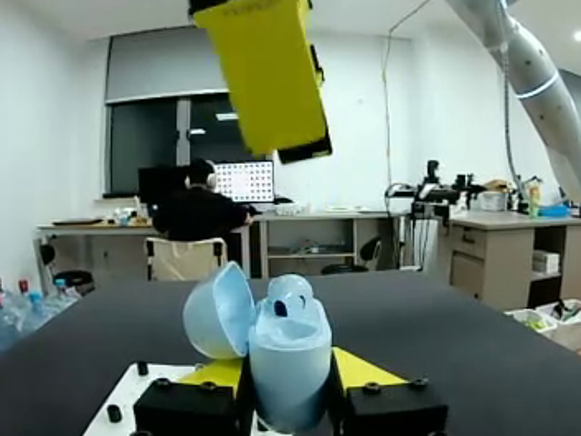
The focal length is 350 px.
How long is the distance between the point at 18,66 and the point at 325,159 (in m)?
2.649

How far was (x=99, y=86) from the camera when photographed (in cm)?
282.2

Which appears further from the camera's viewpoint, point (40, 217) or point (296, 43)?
point (40, 217)

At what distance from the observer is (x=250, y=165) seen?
271.5 centimetres

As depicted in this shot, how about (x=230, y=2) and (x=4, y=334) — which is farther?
(x=4, y=334)

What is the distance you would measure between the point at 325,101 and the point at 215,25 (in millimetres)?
3039

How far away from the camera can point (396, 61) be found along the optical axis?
2937mm

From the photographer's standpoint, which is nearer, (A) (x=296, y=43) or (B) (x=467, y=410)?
(A) (x=296, y=43)

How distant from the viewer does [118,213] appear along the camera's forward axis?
2.297 metres

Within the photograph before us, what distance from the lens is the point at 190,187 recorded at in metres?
2.102

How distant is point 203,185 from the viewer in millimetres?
2113

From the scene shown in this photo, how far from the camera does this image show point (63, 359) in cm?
31.2

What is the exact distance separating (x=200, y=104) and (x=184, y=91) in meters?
0.201

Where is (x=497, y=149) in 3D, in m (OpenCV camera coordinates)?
(1.938, -0.643, 2.799)

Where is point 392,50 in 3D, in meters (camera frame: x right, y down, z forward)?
(0.964, -1.592, 2.934)

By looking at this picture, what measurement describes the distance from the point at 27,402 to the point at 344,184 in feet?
9.319

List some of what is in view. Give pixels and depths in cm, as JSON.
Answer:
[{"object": "case", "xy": [288, 352], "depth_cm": 8.4}]

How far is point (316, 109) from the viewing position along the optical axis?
0.082 m
